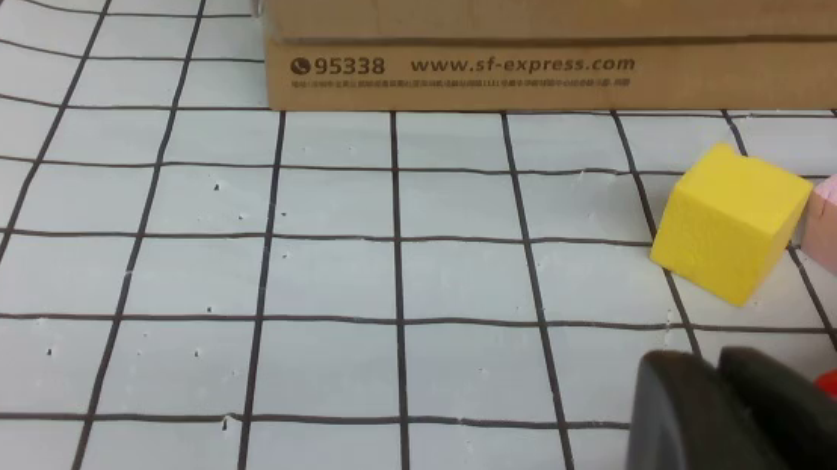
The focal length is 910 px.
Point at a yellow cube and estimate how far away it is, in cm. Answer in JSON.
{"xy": [733, 224], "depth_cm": 32.5}
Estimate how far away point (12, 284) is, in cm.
33.8
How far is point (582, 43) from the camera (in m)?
0.393
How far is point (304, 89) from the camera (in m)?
0.409
